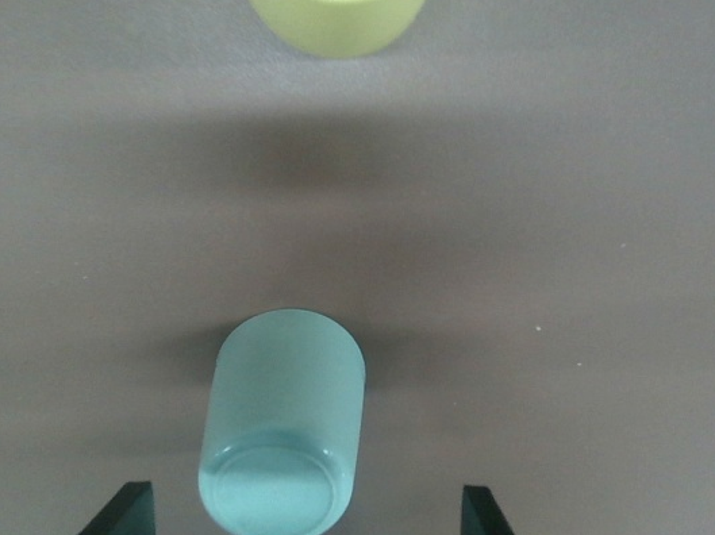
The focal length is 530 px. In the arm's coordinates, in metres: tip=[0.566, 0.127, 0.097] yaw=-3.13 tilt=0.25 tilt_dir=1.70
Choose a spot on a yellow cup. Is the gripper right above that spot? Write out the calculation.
Yellow cup: pixel (325, 18)
Where the gripper would land: (314, 462)
Offset right in the image ≈ 0.007 m
Offset up in the image ≈ 0.138 m
Image right, in the arm's axes = (cos(yaw), sin(yaw)) = (cos(-3.13), sin(-3.13)) = (-1.000, -0.012)
Image up, in the arm's axes = (-sin(yaw), cos(yaw)) = (0.012, -1.000)
Move = offset right × image right + offset up × image up = 0.007 × (-1.000, -0.012) + 0.138 × (0.012, -1.000) = (-0.005, -0.138) m
Goal = tip + move = (0.566, 0.127) + (-0.005, -0.138) = (0.561, -0.011) m
Distance to move = √((-0.005)² + (-0.138)²) = 0.138 m
Lined up (within 0.02 m)? 0.138 ≥ 0.02, so no
